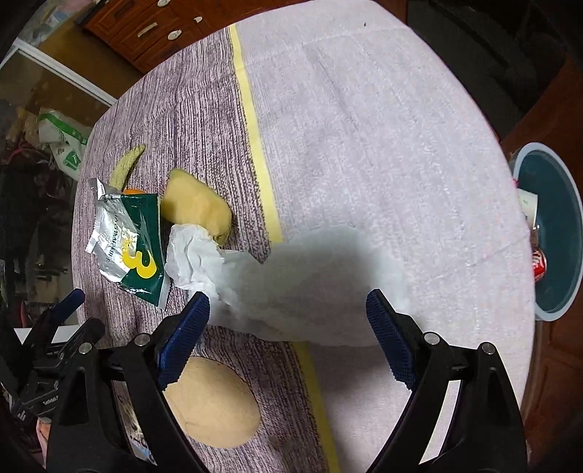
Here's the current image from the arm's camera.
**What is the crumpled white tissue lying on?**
It is lying on the grey cloth with a yellow stripe that covers the table.

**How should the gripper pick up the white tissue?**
Pinch a raised fold gently and lift slowly, since thin tissue can tear.

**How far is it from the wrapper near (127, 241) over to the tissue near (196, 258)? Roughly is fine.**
About 4 inches.

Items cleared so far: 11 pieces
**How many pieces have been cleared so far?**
11 pieces

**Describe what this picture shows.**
A black gripper reaches over a table with a grey cloth, where a crumpled white tissue lies near a torn green and silver wrapper and some yellowish scraps, with a teal bin off to the right.

